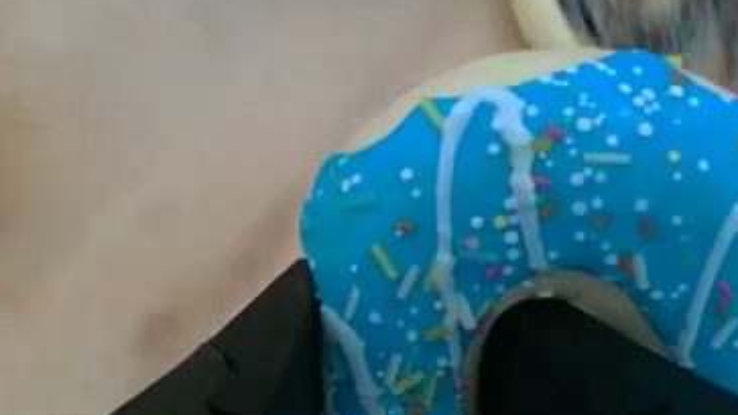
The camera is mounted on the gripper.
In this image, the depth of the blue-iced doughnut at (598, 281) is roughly 80 mm.
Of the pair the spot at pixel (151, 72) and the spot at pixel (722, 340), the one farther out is the spot at pixel (151, 72).
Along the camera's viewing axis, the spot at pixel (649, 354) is 73 mm out.
